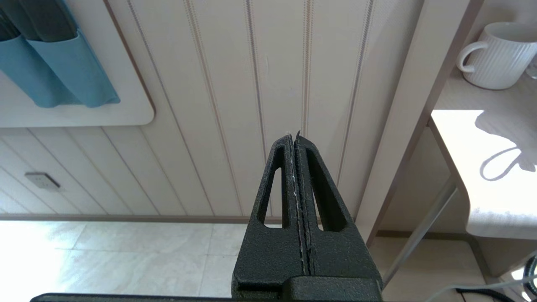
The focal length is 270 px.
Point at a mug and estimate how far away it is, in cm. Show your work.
Location: (499, 55)
Opposite edges: (481, 33), (522, 73)
Apparent size = sqrt((522 - 481)**2 + (73 - 33)**2) = 57 px
Physical size ~ 10.6 cm
Distance = focal length * physical size / apparent size = 270 * 10.6 / 57 = 50.2 cm
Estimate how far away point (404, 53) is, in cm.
60.8
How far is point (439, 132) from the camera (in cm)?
46.4
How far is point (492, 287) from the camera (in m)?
0.94
